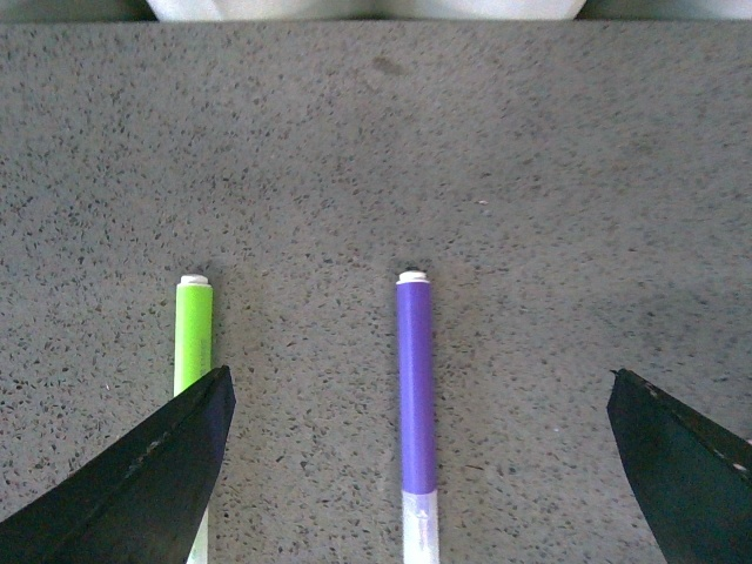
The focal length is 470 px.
* **finger-to-purple pen seen at (415, 401) gap:** 4.2 inches
